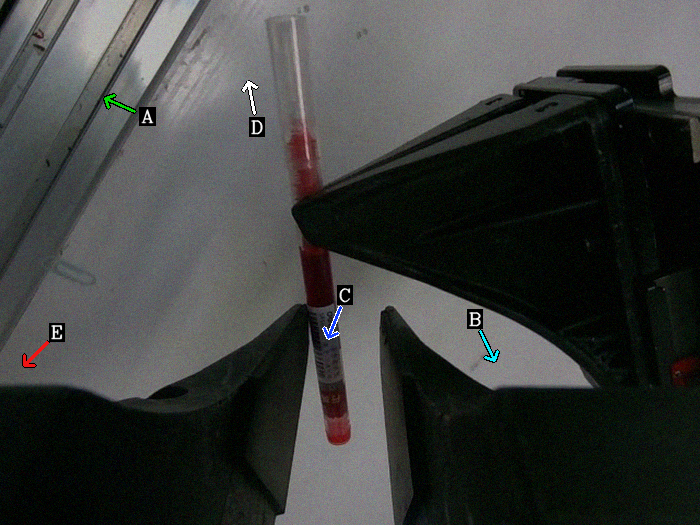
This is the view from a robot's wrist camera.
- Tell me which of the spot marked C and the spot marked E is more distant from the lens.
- The spot marked E.
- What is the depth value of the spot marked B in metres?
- 0.473 meters.
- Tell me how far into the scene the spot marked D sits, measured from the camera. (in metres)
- 0.252 meters.
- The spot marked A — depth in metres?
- 0.219 meters.
